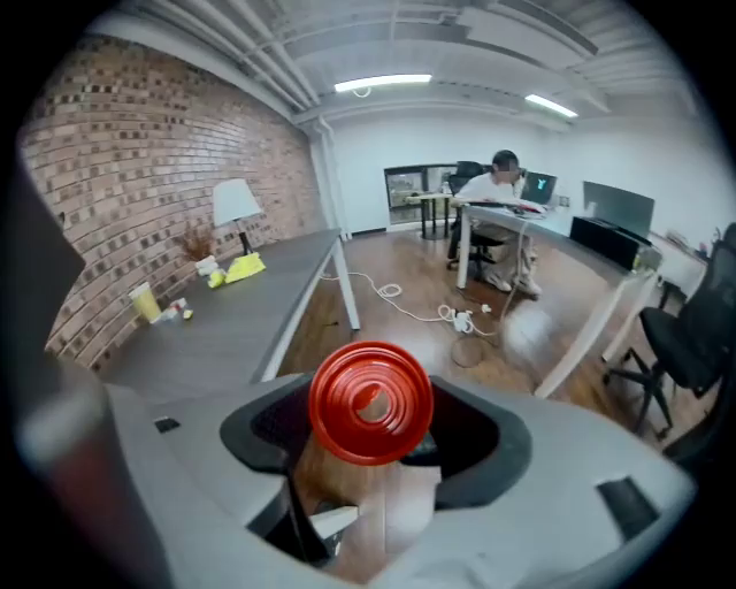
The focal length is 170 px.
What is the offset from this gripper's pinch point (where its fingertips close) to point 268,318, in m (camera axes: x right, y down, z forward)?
(-0.172, -0.004, 0.172)

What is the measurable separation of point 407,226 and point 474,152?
2114mm

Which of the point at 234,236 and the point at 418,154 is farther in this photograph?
the point at 418,154

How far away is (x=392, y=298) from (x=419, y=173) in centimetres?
301.5

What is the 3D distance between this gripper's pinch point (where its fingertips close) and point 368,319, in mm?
1260

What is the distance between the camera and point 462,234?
4.022ft

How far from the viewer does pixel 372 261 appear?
7.642 feet

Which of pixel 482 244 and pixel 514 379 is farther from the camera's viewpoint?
pixel 482 244

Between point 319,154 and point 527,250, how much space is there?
3.692 metres

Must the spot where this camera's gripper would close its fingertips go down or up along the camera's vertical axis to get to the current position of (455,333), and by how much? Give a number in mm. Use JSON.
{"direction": "down", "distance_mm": 231}

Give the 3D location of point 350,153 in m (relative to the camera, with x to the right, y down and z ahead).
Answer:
(-0.362, -2.581, 2.740)

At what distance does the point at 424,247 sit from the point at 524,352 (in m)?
1.962

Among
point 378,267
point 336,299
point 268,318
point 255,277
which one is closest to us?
point 268,318

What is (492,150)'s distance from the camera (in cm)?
248.6

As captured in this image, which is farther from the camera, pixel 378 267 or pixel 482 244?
pixel 378 267

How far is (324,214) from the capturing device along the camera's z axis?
342.6cm

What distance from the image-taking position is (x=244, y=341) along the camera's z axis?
9.16 inches

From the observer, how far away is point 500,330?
0.992 meters

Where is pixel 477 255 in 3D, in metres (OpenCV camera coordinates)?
(1.127, -0.361, 1.609)

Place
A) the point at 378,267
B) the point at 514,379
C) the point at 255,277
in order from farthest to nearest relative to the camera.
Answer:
the point at 378,267 → the point at 514,379 → the point at 255,277

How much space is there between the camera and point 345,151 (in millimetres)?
2716

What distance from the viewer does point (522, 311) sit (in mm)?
1083

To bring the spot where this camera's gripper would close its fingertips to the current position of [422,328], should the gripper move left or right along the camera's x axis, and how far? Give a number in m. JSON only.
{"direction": "right", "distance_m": 0.380}

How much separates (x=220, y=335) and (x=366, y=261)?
217.8 cm

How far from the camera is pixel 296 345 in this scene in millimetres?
1226

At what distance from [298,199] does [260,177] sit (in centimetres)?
87.3

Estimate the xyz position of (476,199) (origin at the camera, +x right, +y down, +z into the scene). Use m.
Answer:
(0.793, -0.675, 1.072)
